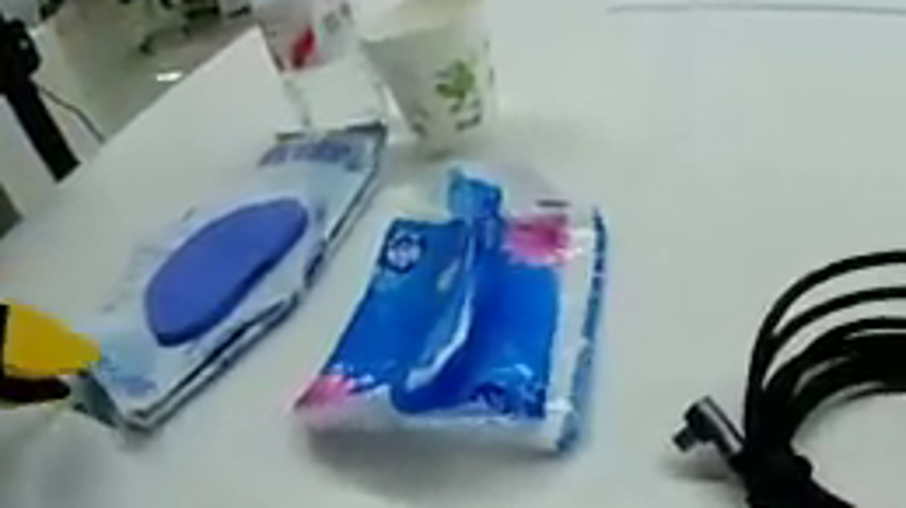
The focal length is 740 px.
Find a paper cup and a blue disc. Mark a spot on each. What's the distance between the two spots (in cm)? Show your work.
Paper cup: pixel (432, 43), depth ≈ 36.9 cm
Blue disc: pixel (211, 271), depth ≈ 37.1 cm
Difference across the image ≈ 16.7 cm
Depth difference = 37.1 − 36.9 = 0.2 cm
Straight-line distance = √(difference across the image² + depth difference²) = √(16.7² + 0.2²) = 16.7 cm
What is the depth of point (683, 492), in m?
0.221
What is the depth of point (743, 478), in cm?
21.0
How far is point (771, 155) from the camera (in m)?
0.340
